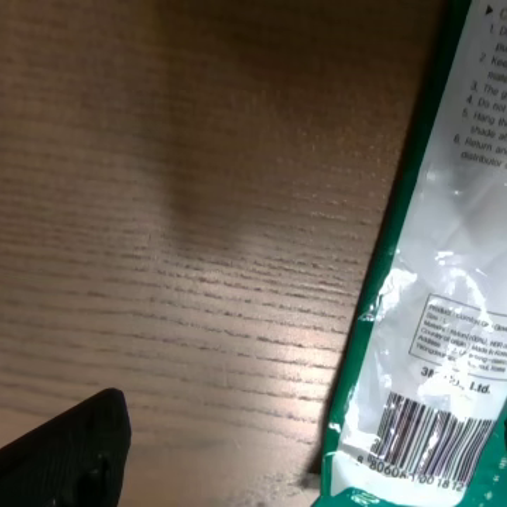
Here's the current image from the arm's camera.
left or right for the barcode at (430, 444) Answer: right
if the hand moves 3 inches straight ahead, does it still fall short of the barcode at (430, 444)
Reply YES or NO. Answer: NO
